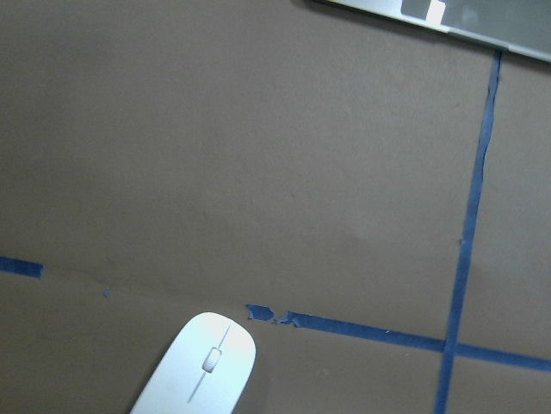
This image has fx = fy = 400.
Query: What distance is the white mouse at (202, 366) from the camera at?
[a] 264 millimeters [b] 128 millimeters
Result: a
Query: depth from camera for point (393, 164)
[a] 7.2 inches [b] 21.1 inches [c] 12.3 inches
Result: c
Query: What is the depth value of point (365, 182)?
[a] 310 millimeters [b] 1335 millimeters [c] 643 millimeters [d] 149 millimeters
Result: a
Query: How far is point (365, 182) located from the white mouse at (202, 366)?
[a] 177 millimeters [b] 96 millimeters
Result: a
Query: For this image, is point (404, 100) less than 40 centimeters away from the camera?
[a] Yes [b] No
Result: a
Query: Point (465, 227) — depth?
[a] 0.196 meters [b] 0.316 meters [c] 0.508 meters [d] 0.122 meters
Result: b
